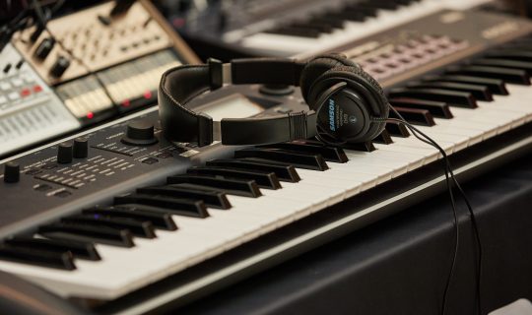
### What's the range from the camera to the equipment display screen @ [232, 107]?
[a] 9 ft
[b] 5 ft
[c] 2 ft
b

### Check whether the piano key @ [56, 246] measures more than 0.07 ft from side to side.
[a] No
[b] Yes
a

### Which of the two, the piano key @ [56, 246] or the headphones @ [318, 86], is further from the camera?
[a] the piano key
[b] the headphones
b

